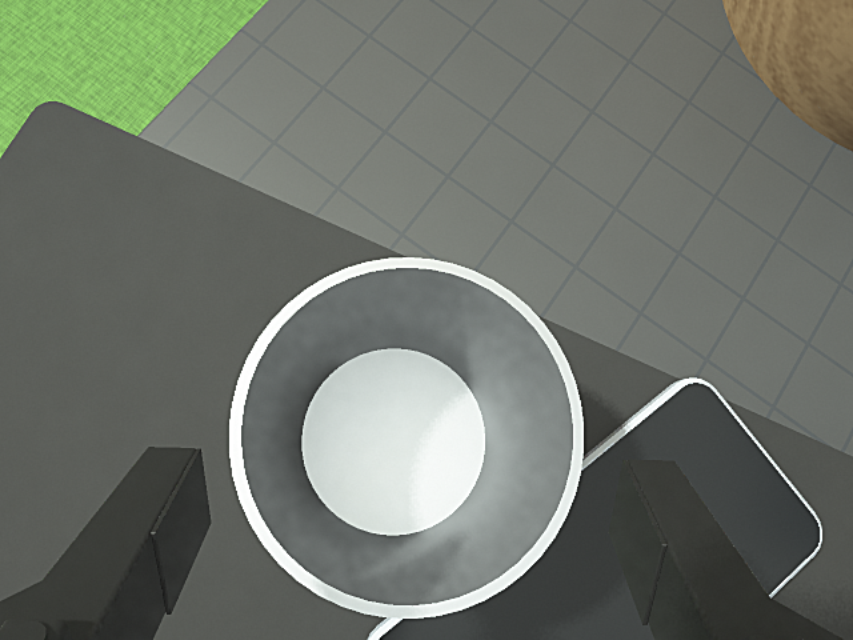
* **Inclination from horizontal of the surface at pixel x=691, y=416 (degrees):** 0
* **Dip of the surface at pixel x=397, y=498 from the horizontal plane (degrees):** 0
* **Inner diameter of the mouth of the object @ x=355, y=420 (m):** 0.077
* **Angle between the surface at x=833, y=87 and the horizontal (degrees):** 81
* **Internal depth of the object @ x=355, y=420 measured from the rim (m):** 0.071
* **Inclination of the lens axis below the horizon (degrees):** 76
